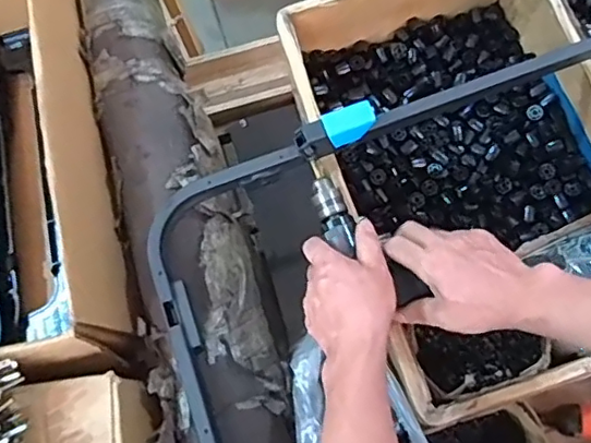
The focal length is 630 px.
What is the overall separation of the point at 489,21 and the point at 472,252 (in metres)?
0.448

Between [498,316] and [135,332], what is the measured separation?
1.225 feet

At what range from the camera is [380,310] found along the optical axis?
571 mm

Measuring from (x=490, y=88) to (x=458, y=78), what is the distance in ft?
0.500

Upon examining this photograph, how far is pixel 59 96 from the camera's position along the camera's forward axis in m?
0.702

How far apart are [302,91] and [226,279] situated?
0.779 ft

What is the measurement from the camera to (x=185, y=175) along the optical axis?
710 millimetres

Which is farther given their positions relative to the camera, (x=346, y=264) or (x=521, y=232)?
(x=521, y=232)

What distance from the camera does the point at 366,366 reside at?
0.535 meters

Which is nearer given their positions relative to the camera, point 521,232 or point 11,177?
point 521,232

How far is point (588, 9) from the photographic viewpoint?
2.823 ft

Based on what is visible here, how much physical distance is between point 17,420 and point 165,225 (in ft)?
0.725

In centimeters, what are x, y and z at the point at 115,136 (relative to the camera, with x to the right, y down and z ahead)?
(-20.6, -9.8, 74.1)

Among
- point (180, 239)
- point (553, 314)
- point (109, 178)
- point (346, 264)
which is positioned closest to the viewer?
point (553, 314)

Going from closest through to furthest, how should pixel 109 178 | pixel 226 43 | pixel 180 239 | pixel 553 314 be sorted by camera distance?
1. pixel 553 314
2. pixel 180 239
3. pixel 109 178
4. pixel 226 43

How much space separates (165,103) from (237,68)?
27.3cm

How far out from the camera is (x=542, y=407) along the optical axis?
0.803 m

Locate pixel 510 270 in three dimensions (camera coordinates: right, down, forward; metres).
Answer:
(0.200, 0.045, 0.568)

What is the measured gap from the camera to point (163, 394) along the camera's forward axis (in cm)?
64.5

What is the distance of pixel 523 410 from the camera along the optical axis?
755 mm

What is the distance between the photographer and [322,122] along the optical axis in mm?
644

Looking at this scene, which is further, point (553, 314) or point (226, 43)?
point (226, 43)

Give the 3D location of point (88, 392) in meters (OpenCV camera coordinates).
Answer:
(-0.191, 0.159, 0.611)
